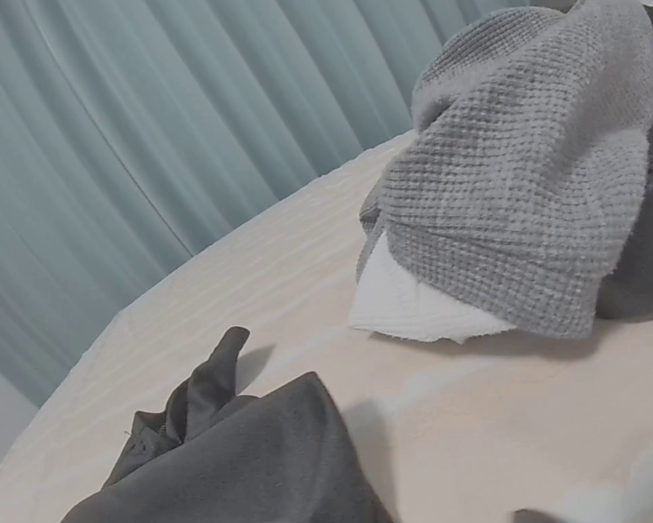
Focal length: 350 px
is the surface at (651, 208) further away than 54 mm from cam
Yes

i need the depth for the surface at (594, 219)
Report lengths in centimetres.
8.4 cm

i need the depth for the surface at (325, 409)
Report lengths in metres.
0.153 m

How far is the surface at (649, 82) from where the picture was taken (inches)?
4.5 in

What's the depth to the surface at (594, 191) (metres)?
0.088 m

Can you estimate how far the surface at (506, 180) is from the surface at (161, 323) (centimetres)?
59.0 cm

